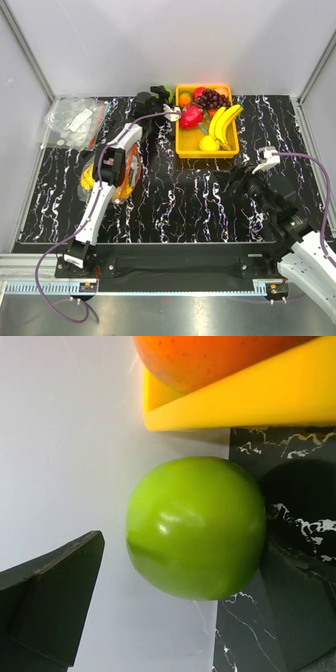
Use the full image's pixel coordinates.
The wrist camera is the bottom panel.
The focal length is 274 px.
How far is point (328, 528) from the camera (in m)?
0.115
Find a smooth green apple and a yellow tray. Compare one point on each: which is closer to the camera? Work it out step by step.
Smooth green apple: at (196, 526), depth: about 11.7 cm
Yellow tray: at (272, 392), depth: about 4.8 cm
Compare the depths: 4.8 < 11.7
Answer: yellow tray
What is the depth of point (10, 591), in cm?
7.0
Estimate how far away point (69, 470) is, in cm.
17.1
